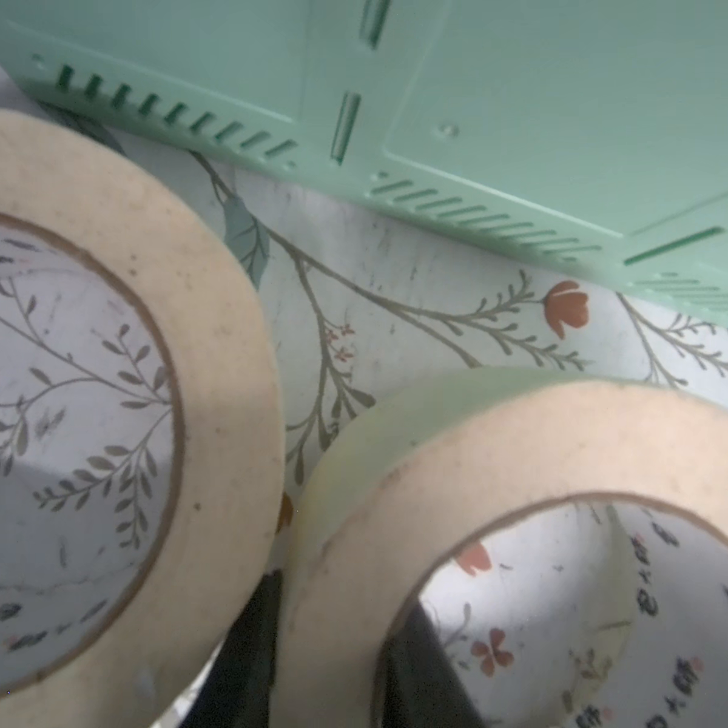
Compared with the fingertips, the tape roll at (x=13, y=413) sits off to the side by 3.1 inches to the left.
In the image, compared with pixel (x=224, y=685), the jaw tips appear higher.
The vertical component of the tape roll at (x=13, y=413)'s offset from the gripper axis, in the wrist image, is 1.2 inches up.
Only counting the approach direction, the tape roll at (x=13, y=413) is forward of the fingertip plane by 1.0 inches.
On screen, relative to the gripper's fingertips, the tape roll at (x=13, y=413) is higher.
